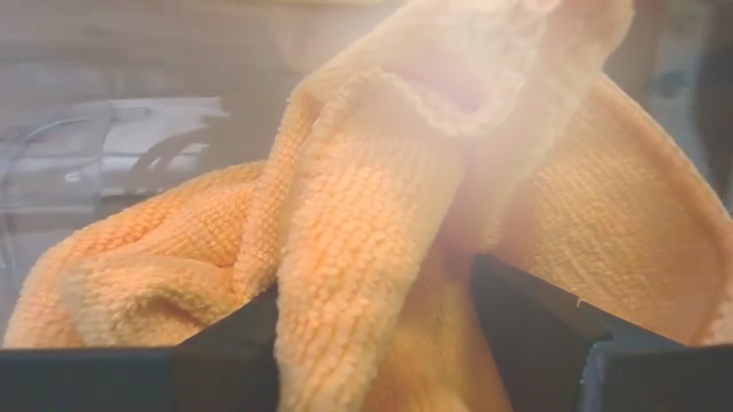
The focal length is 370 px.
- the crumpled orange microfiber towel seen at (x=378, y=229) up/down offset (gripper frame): 1.1 inches up
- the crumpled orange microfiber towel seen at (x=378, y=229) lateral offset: 0.4 inches left
